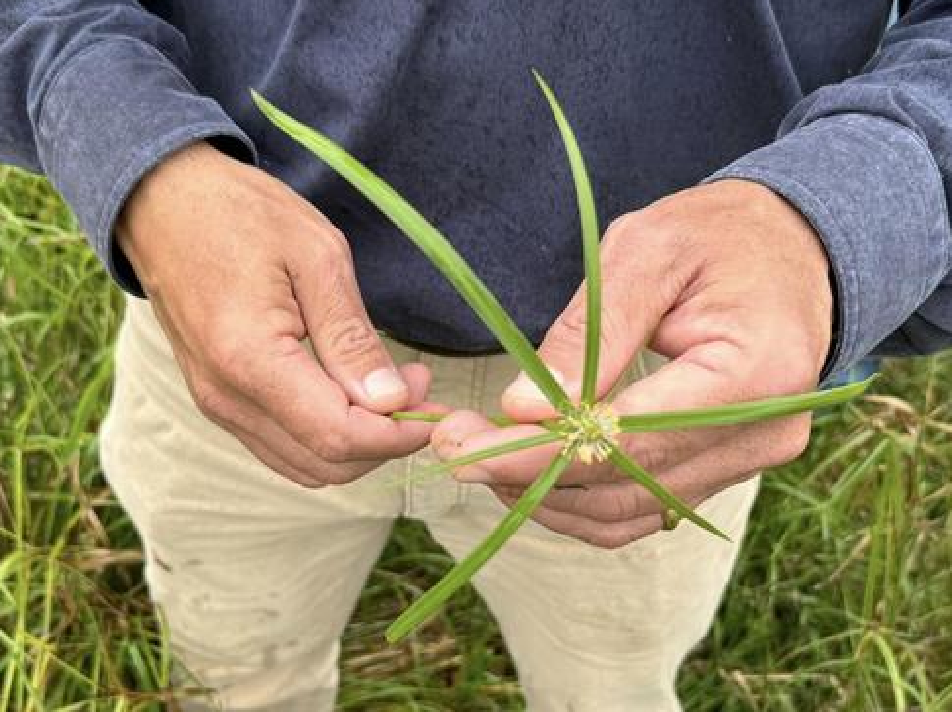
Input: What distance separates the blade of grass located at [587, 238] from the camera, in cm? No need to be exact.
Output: Depth: 79 cm.
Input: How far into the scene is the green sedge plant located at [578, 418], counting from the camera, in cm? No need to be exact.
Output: 82 cm or so.
